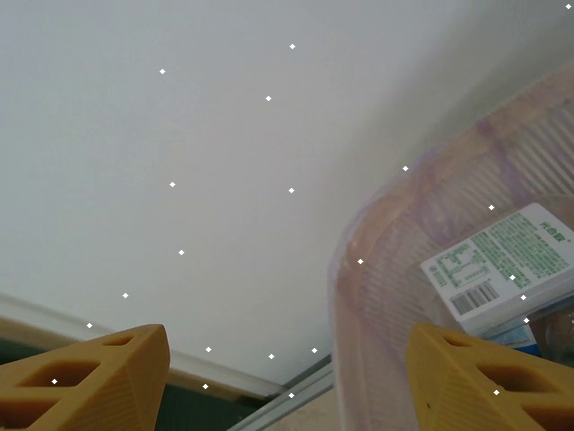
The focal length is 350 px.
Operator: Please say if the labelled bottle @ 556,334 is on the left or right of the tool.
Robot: Right
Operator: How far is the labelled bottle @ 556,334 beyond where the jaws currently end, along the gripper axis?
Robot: Approx. 0.115 m
